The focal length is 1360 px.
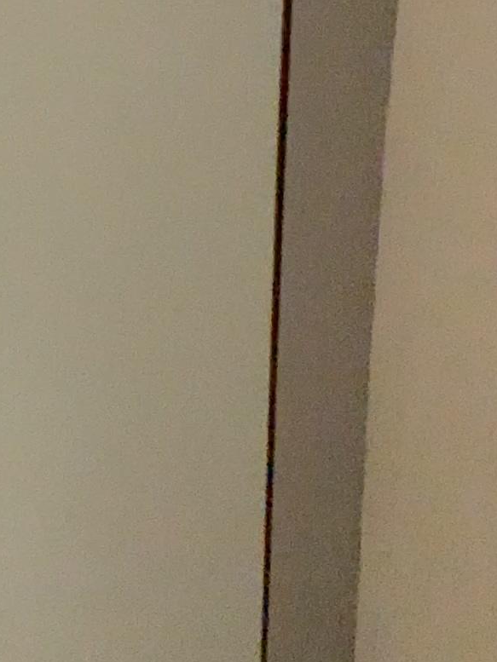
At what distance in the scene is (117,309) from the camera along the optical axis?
0.61 meters

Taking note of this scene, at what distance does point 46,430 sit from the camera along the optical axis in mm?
632

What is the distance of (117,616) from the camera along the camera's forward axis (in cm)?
71

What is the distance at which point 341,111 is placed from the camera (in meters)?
0.59

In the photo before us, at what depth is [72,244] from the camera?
0.58 meters

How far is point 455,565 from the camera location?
594 millimetres

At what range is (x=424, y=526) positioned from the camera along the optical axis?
62 cm

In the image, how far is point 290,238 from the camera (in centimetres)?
62

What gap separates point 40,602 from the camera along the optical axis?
69 cm
